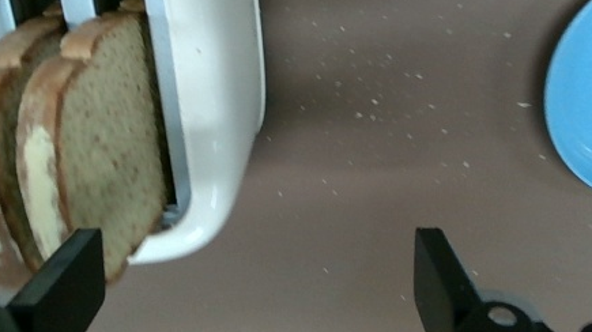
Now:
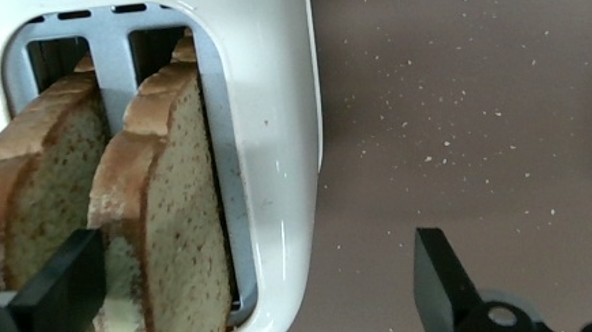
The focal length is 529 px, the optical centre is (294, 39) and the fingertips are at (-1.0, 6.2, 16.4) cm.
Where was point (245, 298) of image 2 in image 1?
[176, 211]
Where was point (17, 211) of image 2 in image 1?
[1, 105]
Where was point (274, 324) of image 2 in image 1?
[199, 231]
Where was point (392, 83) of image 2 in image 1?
[327, 47]
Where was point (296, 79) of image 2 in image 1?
[227, 21]
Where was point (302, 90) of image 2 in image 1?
[237, 33]
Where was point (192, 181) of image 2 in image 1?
[117, 101]
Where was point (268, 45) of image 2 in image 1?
out of view
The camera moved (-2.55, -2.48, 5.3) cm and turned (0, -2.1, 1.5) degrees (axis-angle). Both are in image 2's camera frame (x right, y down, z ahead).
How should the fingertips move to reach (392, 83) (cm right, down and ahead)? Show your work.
Same point in image 1: (327, 47)
Lens distortion: small
With the camera's turn undone = (327, 47) rotated by (0, 2.1, -1.5) degrees = (347, 46)
Disparity in x = 347 − 392 = -45 px
Pixels from centre = 347 − 294 = 53 px
Depth = (focal length × move right − pixels from centre × move ahead) ÷ disparity = (529 × (-2.55) − 53 × 5.3) ÷ (-45) = (-1348.95 − 280.9) ÷ (-45) = -1629.85 ÷ (-45) = 36.2 cm
Right of the camera = (x − centre x) × depth ÷ focal length = (392 − 294) × 36.2 ÷ 529 = 6.7 cm
Down from the camera = (y − centre y) × depth ÷ focal length = (83 − 39) × 36.2 ÷ 529 = 3.0 cm
From the fingertips = (right, down, depth) − fingertips = (6.7, 3.0, 36.2) − (-1.0, 6.2, 16.4) = (7.7, -3.2, 19.8) cm
Between the fingers? no
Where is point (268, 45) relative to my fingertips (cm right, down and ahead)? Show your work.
Same point in image 1: out of view, so can't triangulate
Depth ≈ 20.2 cm
Right of the camera = (x − centre x) × depth ÷ focal length = (268 − 294) × 20.2 ÷ 529 = -1.0 cm
Down from the camera = (y − centre y) × depth ÷ focal length = (45 − 39) × 20.2 ÷ 529 = 0.2 cm
From the fingertips = (right, down, depth) − fingertips = (-1.0, 0.2, 20.2) − (-1.0, 6.2, 16.4) = (0.0, -6.0, 3.8) cm
Between the fingers? no
